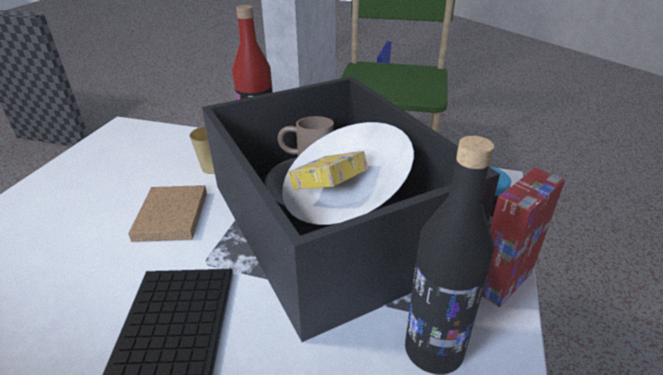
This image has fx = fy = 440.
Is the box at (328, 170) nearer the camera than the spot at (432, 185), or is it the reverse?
the box at (328, 170)
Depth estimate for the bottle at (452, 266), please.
43.8 cm
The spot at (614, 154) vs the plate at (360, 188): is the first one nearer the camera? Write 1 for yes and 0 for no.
0
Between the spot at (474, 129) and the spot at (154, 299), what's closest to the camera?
the spot at (154, 299)
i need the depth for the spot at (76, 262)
70.5 cm
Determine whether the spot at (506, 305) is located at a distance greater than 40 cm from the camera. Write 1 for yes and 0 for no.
1
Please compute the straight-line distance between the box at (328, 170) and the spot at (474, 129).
202.0 cm
